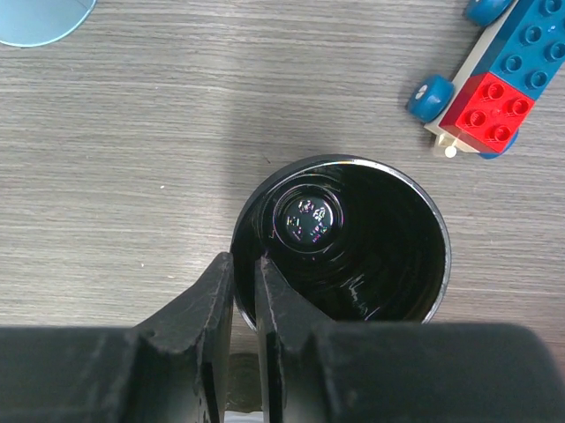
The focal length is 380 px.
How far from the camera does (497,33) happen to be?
0.727ft

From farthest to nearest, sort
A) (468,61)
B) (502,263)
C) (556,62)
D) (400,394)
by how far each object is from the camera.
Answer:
(502,263) → (468,61) → (556,62) → (400,394)

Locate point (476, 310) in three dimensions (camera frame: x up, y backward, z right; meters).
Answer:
(-0.073, -0.289, 0.141)

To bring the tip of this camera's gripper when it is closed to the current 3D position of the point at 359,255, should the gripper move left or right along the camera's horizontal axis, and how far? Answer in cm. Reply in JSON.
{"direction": "right", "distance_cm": 5.7}

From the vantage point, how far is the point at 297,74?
0.808ft

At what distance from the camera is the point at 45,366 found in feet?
0.098

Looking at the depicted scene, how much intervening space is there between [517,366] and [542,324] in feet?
1.053

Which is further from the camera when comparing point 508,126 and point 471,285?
point 471,285

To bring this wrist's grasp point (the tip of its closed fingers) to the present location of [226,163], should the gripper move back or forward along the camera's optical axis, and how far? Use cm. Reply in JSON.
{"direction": "forward", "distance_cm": 10.5}

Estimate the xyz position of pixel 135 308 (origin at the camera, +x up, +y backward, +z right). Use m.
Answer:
(-0.071, -0.267, -0.107)

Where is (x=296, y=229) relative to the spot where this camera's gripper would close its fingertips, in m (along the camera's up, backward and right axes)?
(0.009, -0.084, 0.023)

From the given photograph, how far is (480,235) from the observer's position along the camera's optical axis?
0.278 meters

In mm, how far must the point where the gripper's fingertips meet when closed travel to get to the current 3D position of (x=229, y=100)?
135

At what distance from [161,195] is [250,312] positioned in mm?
128

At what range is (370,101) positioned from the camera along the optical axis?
0.832 feet

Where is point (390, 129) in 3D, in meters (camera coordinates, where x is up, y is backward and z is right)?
(0.054, -0.258, 0.070)

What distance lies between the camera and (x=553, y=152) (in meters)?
0.270

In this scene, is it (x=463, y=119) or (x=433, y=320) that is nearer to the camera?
(x=463, y=119)

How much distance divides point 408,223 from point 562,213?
0.552ft

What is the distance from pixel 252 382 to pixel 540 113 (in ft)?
0.877

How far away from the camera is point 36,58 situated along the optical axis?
0.230m

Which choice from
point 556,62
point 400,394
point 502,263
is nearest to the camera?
point 400,394

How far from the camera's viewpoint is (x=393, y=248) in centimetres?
19.3

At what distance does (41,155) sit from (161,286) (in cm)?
12.1

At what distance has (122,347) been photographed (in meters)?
0.033

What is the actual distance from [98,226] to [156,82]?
10.6 cm

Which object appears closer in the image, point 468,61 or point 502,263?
point 468,61
